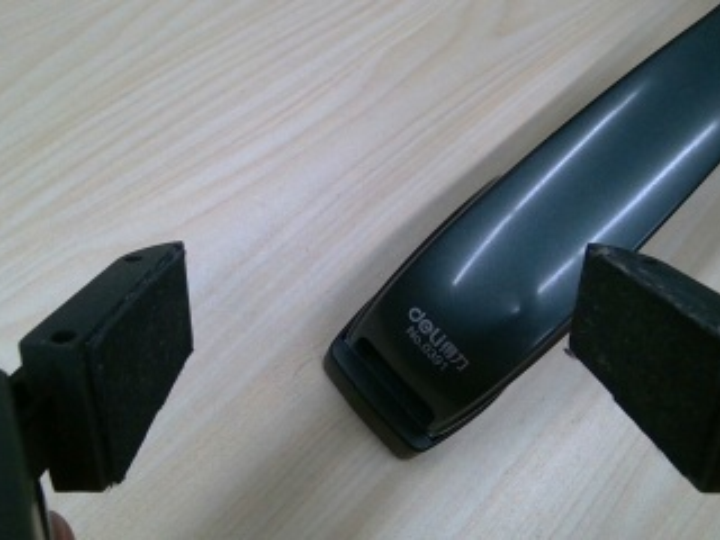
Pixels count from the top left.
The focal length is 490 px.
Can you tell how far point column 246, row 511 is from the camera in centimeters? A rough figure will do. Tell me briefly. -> It's about 15cm away.
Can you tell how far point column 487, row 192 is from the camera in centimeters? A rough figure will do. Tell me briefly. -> It's about 15cm away.
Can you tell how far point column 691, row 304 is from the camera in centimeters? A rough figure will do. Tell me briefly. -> It's about 8cm away.
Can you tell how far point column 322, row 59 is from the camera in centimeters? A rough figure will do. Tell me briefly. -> It's about 23cm away.
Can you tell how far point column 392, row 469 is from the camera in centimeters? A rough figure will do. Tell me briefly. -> It's about 16cm away.
